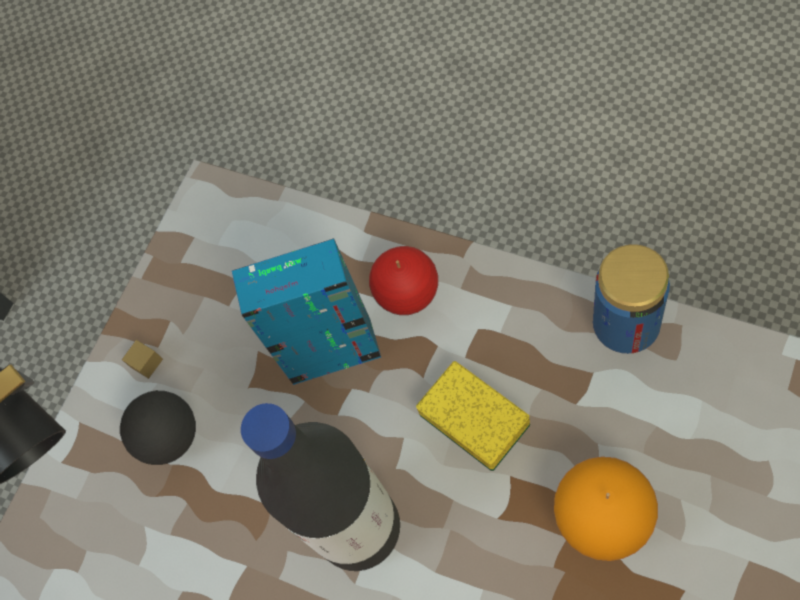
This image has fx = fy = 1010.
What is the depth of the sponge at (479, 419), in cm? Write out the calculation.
Real size ≈ 8.7 cm
Edge pixels: (434, 384), (513, 446)
Size in the image = √((513 - 434)² + (446 - 384)²) = 100 px
Distance from the camera = focal length × real size / size in the image = 1010 × 8.7 / 100 = 87.9 cm
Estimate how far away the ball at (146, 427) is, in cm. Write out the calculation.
Real size ≈ 6.4 cm
Edge pixels: (120, 427), (195, 427)
Size in the image = 195 - 120 = 75 px
Distance from the camera = focal length × real size / size in the image = 1010 × 6.4 / 75 = 86.2 cm
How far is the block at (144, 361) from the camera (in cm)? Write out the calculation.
Real size ≈ 3.1 cm
Edge pixels: (129, 349), (155, 369)
Size in the image = √((155 - 129)² + (369 - 349)²) = 33 px
Distance from the camera = focal length × real size / size in the image = 1010 × 3.1 / 33 = 94.9 cm
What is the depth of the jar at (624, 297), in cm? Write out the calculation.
Real size ≈ 5.8 cm
Edge pixels: (595, 291), (665, 306)
Size in the image = √((665 - 595)² + (306 - 291)²) = 72 px
Distance from the camera = focal length × real size / size in the image = 1010 × 5.8 / 72 = 81.4 cm
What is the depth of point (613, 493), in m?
0.783
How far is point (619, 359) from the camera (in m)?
0.905
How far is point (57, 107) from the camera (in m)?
2.038
